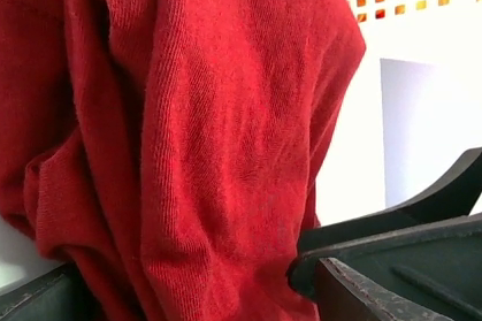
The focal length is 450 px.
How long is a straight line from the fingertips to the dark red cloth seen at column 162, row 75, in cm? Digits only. 7.2
